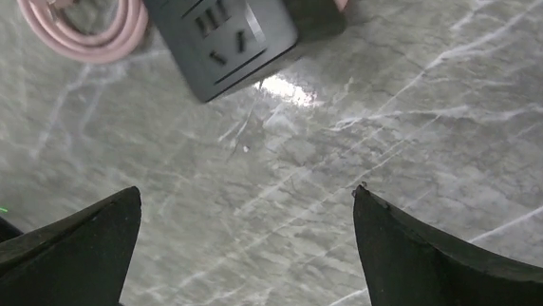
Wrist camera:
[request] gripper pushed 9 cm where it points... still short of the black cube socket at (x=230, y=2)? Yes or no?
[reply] No
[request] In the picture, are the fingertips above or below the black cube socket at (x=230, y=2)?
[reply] The fingertips appear below the black cube socket at (x=230, y=2) in the picture.
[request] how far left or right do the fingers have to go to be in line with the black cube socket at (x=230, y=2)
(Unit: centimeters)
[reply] With respect to the gripper tips, the lateral displacement of the black cube socket at (x=230, y=2) is 0.7 cm to the left.
